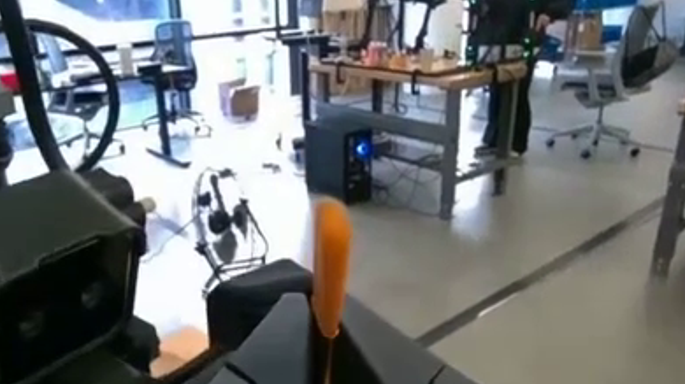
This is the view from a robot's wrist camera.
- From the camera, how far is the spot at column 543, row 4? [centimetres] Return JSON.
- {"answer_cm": 361.9}
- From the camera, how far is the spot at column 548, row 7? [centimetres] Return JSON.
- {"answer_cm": 363.3}
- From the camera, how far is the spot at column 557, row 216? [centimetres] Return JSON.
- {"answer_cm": 351.6}
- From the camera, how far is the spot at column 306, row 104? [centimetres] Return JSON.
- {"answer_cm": 432.3}
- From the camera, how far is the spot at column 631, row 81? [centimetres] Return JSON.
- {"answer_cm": 440.0}
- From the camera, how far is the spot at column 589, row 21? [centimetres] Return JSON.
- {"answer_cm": 463.2}
